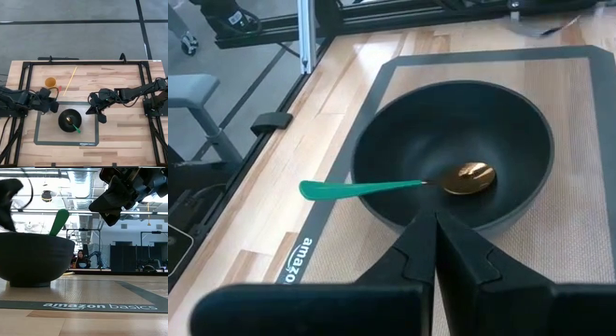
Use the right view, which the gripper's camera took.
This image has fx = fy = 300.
**Question:** Is the surface at [450, 252] farther from the camera than the surface at [361, 256], or is it the other way around? Reply in plain English.
**Answer:** The surface at [361, 256] is farther.

**Question:** How far away does the surface at [432, 168] sit from the point where this was shot in cm? Reply in plain English.
**Answer:** The depth is 29.0 cm.

**Question:** Work out how far the surface at [250, 158] is from the camera's viewpoint. In cm, please. Reply in plain English.
**Answer:** It's 40.2 cm away.

**Question:** Order the surface at [270, 215] and the surface at [567, 145] by distance to the camera: which is closest? Reply in plain English.
**Answer:** Looks like the surface at [567, 145].

**Question:** dist the surface at [499, 49] to the surface at [361, 256] in cm? Reply in plain English.
**Answer:** Looks like 32.2 cm.

**Question:** Now find how far the surface at [432, 168] is from the surface at [567, 145]. In cm, please. Reply in plain English.
**Answer:** Roughly 13.2 cm in a straight line.

**Question:** distance from camera to the surface at [499, 49] in cm? Reply in plain English.
**Answer:** 40.1 cm, roughly.

